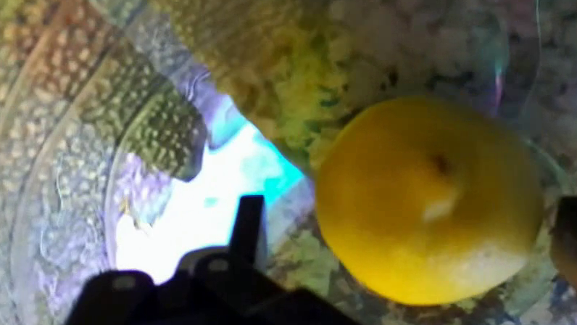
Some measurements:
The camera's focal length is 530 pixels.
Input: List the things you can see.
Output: Lemon, speckled surface, clear ridged object, black gripper parts
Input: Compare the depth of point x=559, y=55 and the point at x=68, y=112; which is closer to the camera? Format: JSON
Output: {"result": "point at x=68, y=112"}
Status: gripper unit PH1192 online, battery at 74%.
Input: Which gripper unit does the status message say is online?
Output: The gripper unit online is PH1192.
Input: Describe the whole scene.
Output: A yellow lemon rests on a speckled, stone-like surface on the right side of the view. On the left is something clear with curved ridges, next to a very bright white and cyan patch. Dark parts of a gripper show along the bottom and at the right edge.
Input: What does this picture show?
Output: It is a close-up view of a yellow lemon on a mottled surface beside a clear, ridged object, with black gripper parts at the edges.
